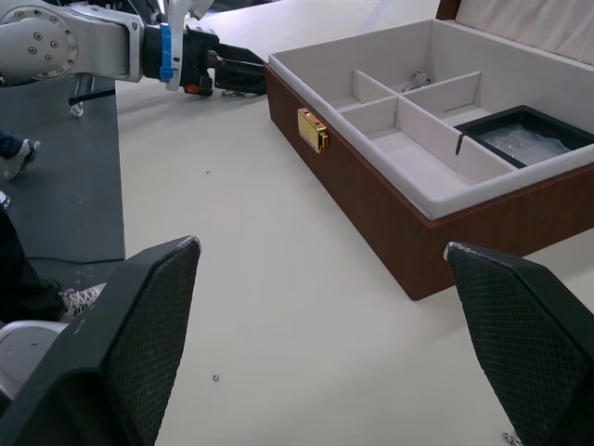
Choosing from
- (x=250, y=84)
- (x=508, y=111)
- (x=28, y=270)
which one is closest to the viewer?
(x=508, y=111)

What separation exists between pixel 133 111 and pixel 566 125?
0.382 meters

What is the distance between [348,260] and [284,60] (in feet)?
0.626

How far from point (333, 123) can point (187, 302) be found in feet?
0.499

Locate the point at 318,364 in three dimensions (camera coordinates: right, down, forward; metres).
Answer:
(0.010, 0.062, 0.159)

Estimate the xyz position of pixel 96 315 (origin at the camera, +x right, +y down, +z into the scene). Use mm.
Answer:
(-34, 16, 61)

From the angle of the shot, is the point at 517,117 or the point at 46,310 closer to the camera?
the point at 517,117

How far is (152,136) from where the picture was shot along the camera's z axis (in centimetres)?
33.4

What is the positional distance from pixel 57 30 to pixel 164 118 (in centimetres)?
10.9

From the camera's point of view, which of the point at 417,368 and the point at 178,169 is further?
the point at 178,169

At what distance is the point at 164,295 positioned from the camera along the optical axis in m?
0.075

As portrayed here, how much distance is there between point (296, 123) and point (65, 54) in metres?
0.220

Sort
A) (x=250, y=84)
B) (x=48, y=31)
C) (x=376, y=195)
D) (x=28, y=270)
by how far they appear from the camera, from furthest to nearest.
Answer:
(x=28, y=270) → (x=250, y=84) → (x=48, y=31) → (x=376, y=195)

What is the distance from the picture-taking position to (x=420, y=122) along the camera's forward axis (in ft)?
0.856

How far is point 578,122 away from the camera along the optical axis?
9.16 inches

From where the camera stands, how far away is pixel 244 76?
0.365 metres

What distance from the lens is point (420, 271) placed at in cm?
16.6

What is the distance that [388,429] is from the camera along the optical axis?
137 mm

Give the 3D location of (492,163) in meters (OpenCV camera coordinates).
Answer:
(0.116, -0.036, 0.210)

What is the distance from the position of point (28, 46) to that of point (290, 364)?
33.6cm

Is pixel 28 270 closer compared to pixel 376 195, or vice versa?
pixel 376 195

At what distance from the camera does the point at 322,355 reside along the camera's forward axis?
162mm

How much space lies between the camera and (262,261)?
0.208 meters
